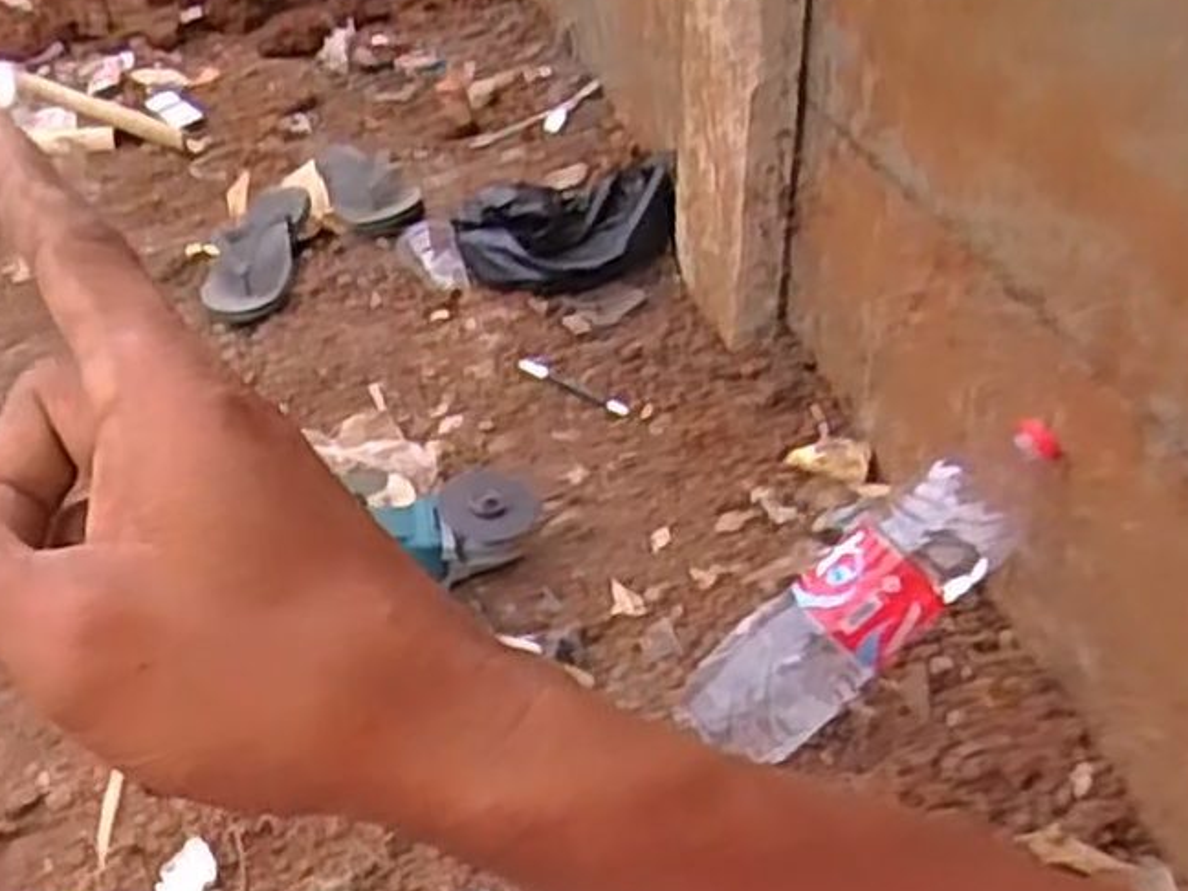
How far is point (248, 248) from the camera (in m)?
1.65
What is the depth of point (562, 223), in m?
1.53
